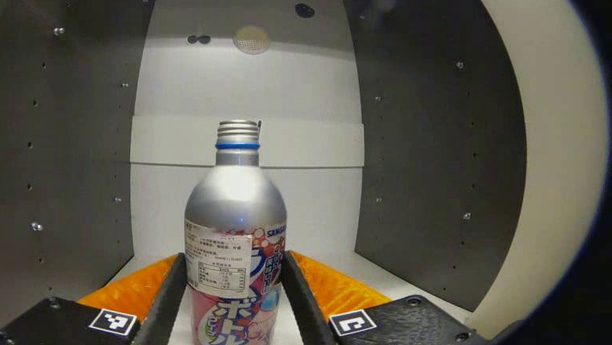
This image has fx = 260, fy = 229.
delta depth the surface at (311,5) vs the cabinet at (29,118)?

11.4 inches.

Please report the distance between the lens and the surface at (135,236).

12.1 inches.

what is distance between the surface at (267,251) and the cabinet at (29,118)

7.1 inches.

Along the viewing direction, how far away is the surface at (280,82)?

14.3 inches.

